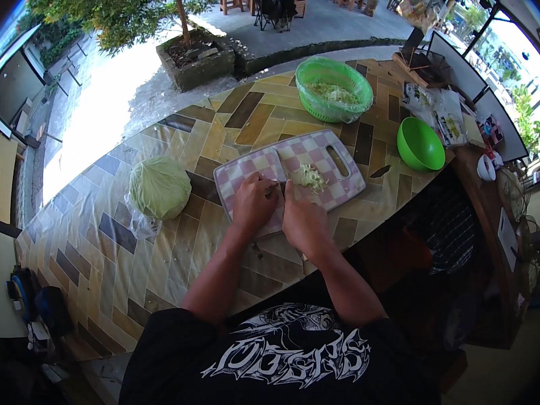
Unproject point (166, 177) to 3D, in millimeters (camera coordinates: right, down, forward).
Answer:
(-228, -54, 416)

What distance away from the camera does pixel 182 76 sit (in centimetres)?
170.7

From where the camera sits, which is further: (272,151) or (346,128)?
(346,128)

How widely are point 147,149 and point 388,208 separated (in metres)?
0.72

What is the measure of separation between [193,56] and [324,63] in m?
1.96

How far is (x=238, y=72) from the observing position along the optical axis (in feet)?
7.06

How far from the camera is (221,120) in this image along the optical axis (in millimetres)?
567

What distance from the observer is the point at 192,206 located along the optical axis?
487mm

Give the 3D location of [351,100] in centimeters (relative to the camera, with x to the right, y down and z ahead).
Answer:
(23.6, -29.7, 51.9)

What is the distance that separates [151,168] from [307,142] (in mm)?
403

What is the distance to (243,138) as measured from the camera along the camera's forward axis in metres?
0.55

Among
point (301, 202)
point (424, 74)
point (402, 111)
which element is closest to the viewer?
point (301, 202)

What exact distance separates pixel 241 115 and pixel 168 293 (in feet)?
1.72

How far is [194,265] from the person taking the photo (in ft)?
1.45

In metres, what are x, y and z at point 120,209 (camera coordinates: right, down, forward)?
(-0.418, 0.022, 0.472)

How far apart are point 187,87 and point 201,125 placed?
178.8 cm

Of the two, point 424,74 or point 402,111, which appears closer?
point 402,111

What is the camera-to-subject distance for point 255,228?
0.43 meters

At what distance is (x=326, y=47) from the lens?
2231 mm

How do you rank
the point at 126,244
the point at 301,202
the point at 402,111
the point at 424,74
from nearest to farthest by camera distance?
the point at 301,202, the point at 126,244, the point at 402,111, the point at 424,74

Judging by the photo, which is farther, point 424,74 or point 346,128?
point 424,74

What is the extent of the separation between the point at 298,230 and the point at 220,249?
160 mm

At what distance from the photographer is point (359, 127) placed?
0.59 meters
